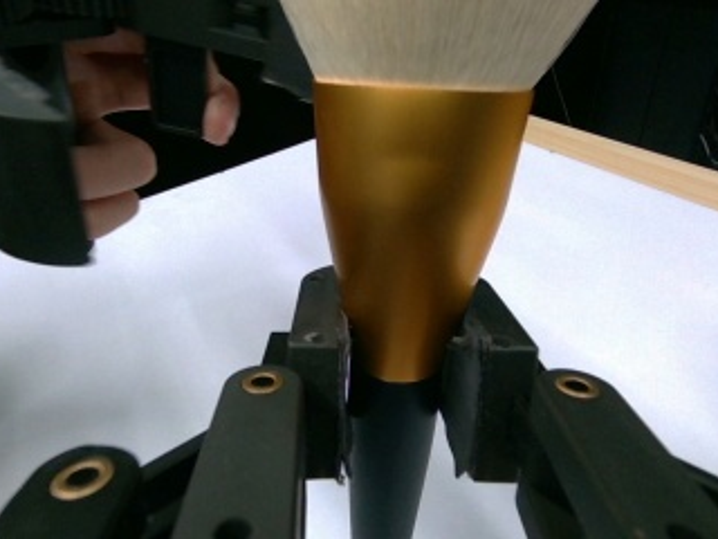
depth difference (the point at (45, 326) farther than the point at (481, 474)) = 10 inches
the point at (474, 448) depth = 3 inches
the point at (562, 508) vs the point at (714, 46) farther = The point at (714, 46)
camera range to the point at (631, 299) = 11 inches
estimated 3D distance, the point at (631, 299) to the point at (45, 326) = 15 inches
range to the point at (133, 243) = 16 inches
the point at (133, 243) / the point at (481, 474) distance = 15 inches
